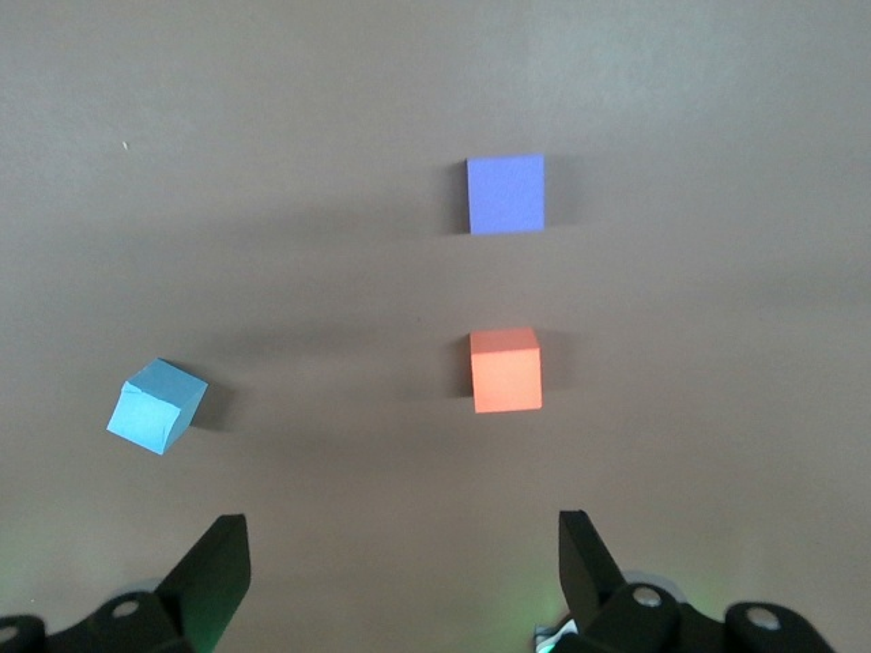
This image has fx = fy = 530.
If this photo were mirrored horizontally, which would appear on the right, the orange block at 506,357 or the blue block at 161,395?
the blue block

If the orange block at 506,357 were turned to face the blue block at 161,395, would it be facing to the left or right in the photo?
left

